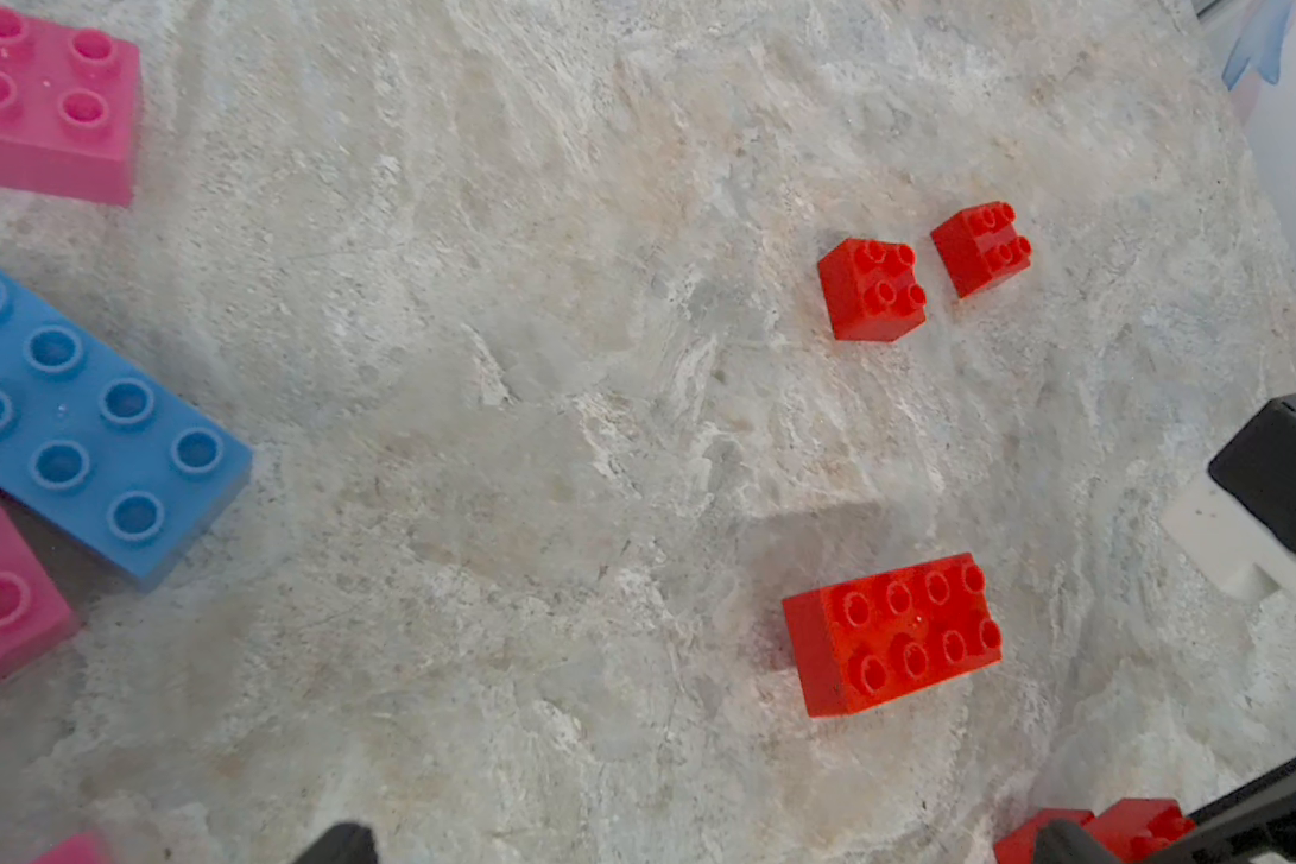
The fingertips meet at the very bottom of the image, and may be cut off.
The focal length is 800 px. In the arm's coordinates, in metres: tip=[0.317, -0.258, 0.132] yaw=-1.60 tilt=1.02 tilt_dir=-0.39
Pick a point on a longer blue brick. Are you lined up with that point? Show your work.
Longer blue brick: pixel (43, 420)
Where the gripper would land if lowered straight down: (455, 830)
Gap right in the picture ≈ -0.096 m
Gap up in the picture ≈ 0.069 m
Picture right, in the arm's axes = (cos(yaw), sin(yaw)) = (cos(-1.60), sin(-1.60)) = (-0.029, -1.000)
Picture up, in the arm's axes = (-sin(yaw), cos(yaw)) = (1.000, -0.029)
Move = gap right · picture right + gap up · picture up = -0.096 · (-0.029, -1.000) + 0.069 · (1.000, -0.029) = (0.072, 0.094) m
Target = tip + move = (0.317, -0.258) + (0.072, 0.094) = (0.389, -0.164) m
Distance to move = √(0.072² + 0.094²) = 0.118 m
Lined up (within 0.02 m)? 0.118 ≥ 0.02, so no
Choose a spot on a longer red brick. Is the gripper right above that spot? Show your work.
Longer red brick: pixel (895, 635)
Where the gripper would land if lowered straight down: (455, 830)
Gap right in the picture ≈ 0.108 m
Gap up in the picture ≈ 0.045 m
Picture right, in the arm's axes = (cos(yaw), sin(yaw)) = (cos(-1.60), sin(-1.60)) = (-0.029, -1.000)
Picture up, in the arm's axes = (-sin(yaw), cos(yaw)) = (1.000, -0.029)
Move = gap right · picture right + gap up · picture up = 0.108 · (-0.029, -1.000) + 0.045 · (1.000, -0.029) = (0.042, -0.109) m
Target = tip + move = (0.317, -0.258) + (0.042, -0.109) = (0.359, -0.367) m
Distance to move = √(0.042² + (-0.109)²) = 0.117 m
Lined up (within 0.02 m)? 0.117 ≥ 0.02, so no
